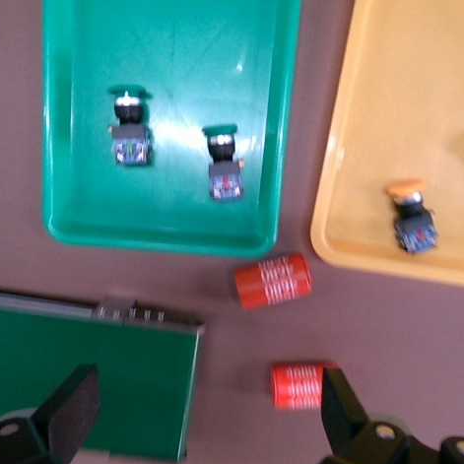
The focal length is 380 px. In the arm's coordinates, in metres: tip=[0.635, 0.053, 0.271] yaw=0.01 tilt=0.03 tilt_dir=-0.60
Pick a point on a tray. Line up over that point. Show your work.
Tray: pixel (213, 63)
Spot straight below the gripper: (220, 257)
Offset right in the picture ≈ -0.006 m
Offset up in the picture ≈ 0.212 m
Picture right, in the arm's axes = (cos(yaw), sin(yaw)) = (cos(0.01), sin(0.01)) = (1.000, 0.010)
Picture up, in the arm's axes = (-sin(yaw), cos(yaw)) = (-0.010, 1.000)
Move = offset right × picture right + offset up × picture up = -0.006 × (1.000, 0.010) + 0.212 × (-0.010, 1.000) = (-0.008, 0.212) m
Target = tip + move = (0.635, 0.053) + (-0.008, 0.212) = (0.627, 0.265) m
Distance to move = √((-0.008)² + 0.212²) = 0.212 m
Lined up before the move (within 0.02 m)? 0.212 ≥ 0.02, so no
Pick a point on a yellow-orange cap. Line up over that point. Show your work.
Yellow-orange cap: pixel (401, 189)
Spot straight below the gripper: (220, 257)
Offset right in the picture ≈ 0.198 m
Offset up in the picture ≈ 0.077 m
Picture right, in the arm's axes = (cos(yaw), sin(yaw)) = (cos(0.01), sin(0.01)) = (1.000, 0.010)
Picture up, in the arm's axes = (-sin(yaw), cos(yaw)) = (-0.010, 1.000)
Move = offset right × picture right + offset up × picture up = 0.198 × (1.000, 0.010) + 0.077 × (-0.010, 1.000) = (0.197, 0.079) m
Target = tip + move = (0.635, 0.053) + (0.197, 0.079) = (0.832, 0.132) m
Distance to move = √(0.197² + 0.079²) = 0.212 m
Lined up before the move (within 0.02 m)? 0.212 ≥ 0.02, so no
